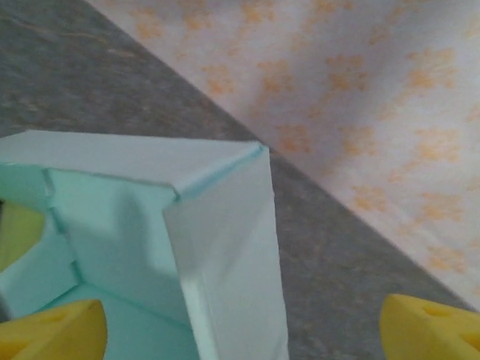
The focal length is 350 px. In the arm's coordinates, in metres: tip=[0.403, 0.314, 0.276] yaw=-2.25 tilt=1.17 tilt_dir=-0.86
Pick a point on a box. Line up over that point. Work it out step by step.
Box: pixel (220, 257)
Spot straight below the gripper: (231, 321)
Gap right in the picture ≈ -0.009 m
Gap up in the picture ≈ 0.012 m
Picture right, in the arm's axes = (cos(yaw), sin(yaw)) = (cos(-2.25), sin(-2.25)) = (-0.628, -0.778)
Picture up, in the arm's axes = (-sin(yaw), cos(yaw)) = (0.778, -0.628)
Move = gap right * picture right + gap up * picture up = -0.009 * (-0.628, -0.778) + 0.012 * (0.778, -0.628) = (0.015, -0.001) m
Target = tip + move = (0.403, 0.314) + (0.015, -0.001) = (0.418, 0.313) m
Distance to move = sqrt(0.015^2 + (-0.001)^2) = 0.015 m
Lined up to begin with (within 0.02 m)? 0.015 < 0.02, so yes
